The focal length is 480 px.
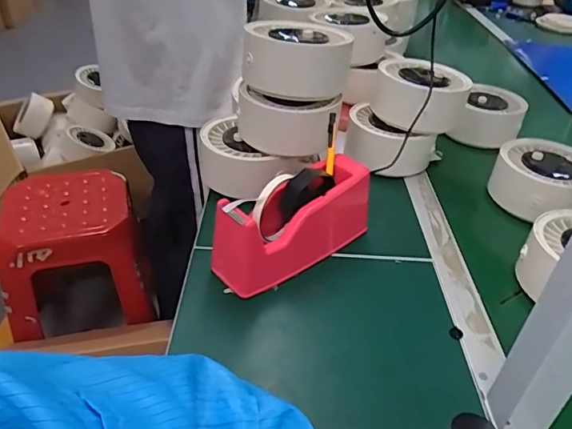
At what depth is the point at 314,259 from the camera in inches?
22.42

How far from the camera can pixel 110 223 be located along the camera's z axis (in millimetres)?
1034

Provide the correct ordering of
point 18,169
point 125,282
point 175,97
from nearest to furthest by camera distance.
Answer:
point 175,97 → point 125,282 → point 18,169

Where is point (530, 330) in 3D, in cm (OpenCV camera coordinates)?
(19.0, 9.0, 37.5)

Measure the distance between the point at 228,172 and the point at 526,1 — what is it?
176.0cm

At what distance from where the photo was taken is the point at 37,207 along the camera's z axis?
105.1cm

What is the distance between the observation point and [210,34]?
922mm

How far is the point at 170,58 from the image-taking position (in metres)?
0.78

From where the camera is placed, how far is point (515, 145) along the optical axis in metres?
0.73

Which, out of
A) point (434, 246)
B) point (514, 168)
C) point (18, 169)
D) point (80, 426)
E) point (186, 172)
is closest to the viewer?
point (80, 426)

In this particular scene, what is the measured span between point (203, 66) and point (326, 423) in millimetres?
571

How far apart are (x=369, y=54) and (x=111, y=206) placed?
638mm

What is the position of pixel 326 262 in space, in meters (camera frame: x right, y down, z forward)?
(0.048, 0.058, 0.577)

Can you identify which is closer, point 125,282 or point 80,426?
point 80,426

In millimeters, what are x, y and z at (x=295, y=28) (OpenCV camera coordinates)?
(13, -245, 635)

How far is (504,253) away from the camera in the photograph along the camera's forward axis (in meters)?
0.67

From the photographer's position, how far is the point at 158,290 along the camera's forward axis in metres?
1.35

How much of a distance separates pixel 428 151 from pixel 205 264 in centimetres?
39.1

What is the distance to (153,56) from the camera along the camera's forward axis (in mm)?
772

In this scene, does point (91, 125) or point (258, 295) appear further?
point (91, 125)

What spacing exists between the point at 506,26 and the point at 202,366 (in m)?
1.72

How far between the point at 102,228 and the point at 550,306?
2.926 ft

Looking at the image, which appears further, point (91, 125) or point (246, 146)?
point (91, 125)
